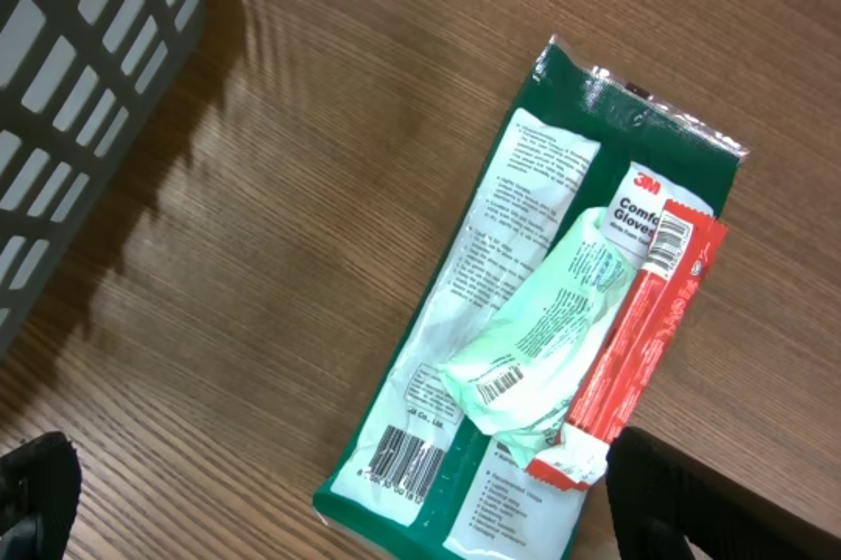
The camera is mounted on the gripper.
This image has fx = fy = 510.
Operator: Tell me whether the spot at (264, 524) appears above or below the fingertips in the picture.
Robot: The spot at (264, 524) appears below the fingertips in the picture.
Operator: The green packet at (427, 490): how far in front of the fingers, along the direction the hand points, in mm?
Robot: That'd be 122 mm.
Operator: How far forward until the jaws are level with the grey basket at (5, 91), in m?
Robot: Around 0.108 m to go.
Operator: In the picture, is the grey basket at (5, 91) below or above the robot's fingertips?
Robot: The grey basket at (5, 91) appears above the robot's fingertips in the picture.
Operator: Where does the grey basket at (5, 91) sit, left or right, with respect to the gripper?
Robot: Hmm, left.
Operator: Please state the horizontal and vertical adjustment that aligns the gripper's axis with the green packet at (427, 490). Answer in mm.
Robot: The gripper should go 44 mm right and 147 mm down.
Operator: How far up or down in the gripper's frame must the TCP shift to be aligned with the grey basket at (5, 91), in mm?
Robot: For the arm to point straight at the grey basket at (5, 91), its up/down shift in the end effector's frame is 56 mm up.
